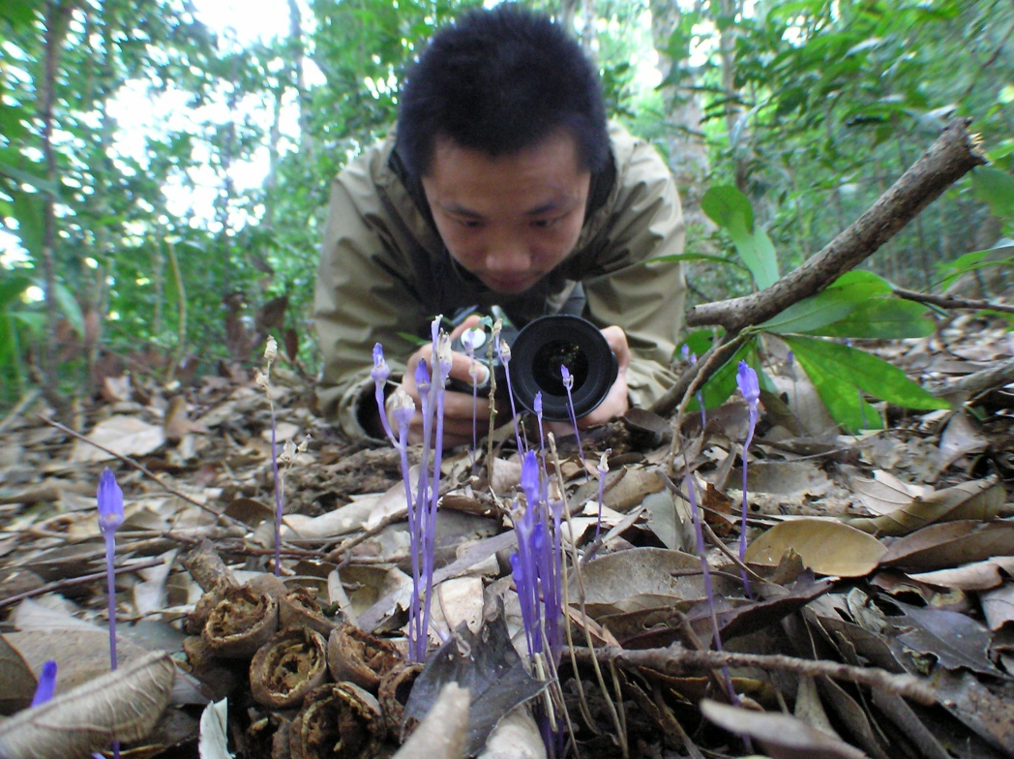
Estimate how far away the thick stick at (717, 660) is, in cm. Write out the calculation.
Endpoints: (573, 648), (936, 692)
Physical size ≈ 7.7 cm
Size in pixels = √((936 − 573)² + (692 − 648)²) = 366 px
Focal length ≈ 720 px
Distance from the camera = focal length × physical size / size in pixels = 720 × 7.7 / 366 = 15.1 cm
